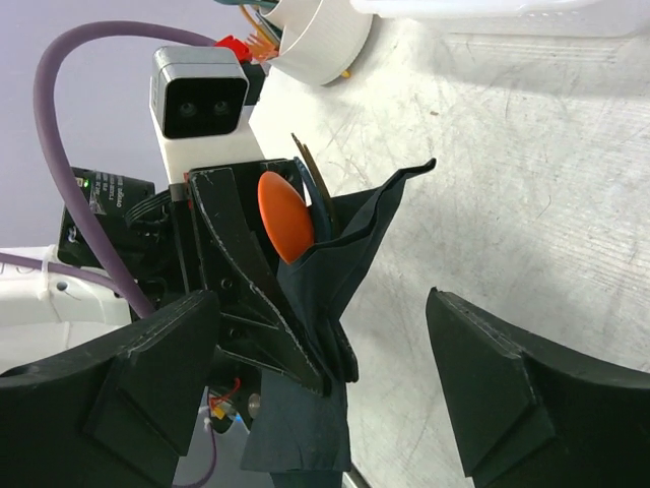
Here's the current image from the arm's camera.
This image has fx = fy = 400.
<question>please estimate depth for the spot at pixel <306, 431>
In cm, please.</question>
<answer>18.7 cm.</answer>
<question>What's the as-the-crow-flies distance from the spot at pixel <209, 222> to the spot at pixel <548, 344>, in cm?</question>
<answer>Just about 15.2 cm.</answer>
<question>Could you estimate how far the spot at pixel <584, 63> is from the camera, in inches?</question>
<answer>Maybe 12.3 in.</answer>
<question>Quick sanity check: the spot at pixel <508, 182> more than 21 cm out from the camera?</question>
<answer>Yes.</answer>
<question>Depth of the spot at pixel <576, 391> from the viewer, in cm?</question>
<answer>Its depth is about 6.1 cm.</answer>
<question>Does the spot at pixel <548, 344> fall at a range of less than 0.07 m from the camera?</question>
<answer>No.</answer>
